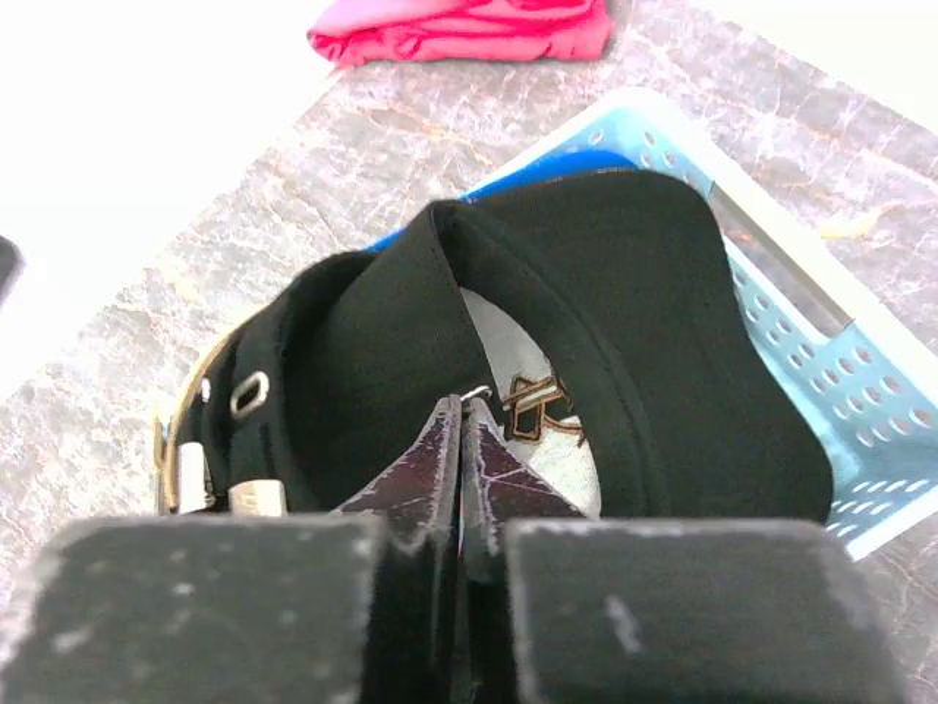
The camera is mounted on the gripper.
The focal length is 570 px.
What's the straight-line gap from fingertip to the light blue basket at (861,382), in inches?

7.2 inches.

